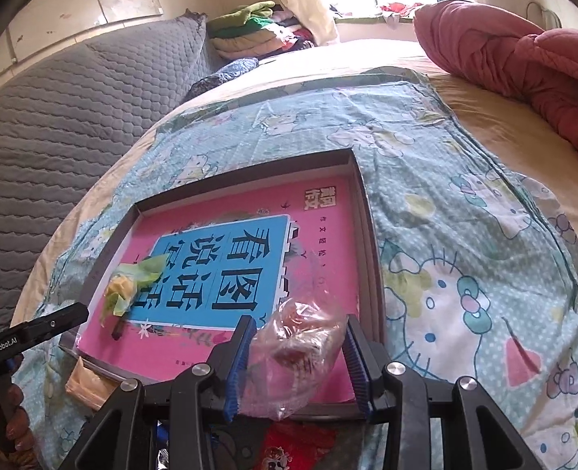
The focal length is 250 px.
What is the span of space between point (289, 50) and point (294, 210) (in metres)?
1.70

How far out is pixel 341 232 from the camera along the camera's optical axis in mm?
196

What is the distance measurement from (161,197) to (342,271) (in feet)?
0.84

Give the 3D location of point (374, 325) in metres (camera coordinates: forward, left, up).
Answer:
(0.121, -0.046, -0.048)

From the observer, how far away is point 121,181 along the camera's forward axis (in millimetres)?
463

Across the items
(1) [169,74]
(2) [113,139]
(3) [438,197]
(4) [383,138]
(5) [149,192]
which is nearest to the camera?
(3) [438,197]

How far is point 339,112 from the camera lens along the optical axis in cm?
38.3

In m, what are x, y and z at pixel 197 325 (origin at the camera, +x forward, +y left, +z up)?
(0.171, 0.070, -0.067)

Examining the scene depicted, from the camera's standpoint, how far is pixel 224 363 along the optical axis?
78 mm

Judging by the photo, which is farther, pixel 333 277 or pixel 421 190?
pixel 421 190

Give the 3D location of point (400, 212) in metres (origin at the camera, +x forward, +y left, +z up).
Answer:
(0.197, -0.094, 0.020)

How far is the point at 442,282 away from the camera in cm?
14.8

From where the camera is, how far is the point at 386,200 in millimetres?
212

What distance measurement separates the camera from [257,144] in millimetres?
368

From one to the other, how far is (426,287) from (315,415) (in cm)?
10.9

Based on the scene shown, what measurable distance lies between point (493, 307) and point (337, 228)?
0.451ft

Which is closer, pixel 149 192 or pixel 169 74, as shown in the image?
pixel 149 192

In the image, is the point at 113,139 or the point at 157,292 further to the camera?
the point at 113,139

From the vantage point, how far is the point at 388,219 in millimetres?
196

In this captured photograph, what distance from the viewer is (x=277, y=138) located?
36.3 centimetres

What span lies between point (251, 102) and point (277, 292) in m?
0.53

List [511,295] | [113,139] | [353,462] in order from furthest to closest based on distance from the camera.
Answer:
[113,139]
[511,295]
[353,462]

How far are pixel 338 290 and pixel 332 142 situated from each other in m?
0.22
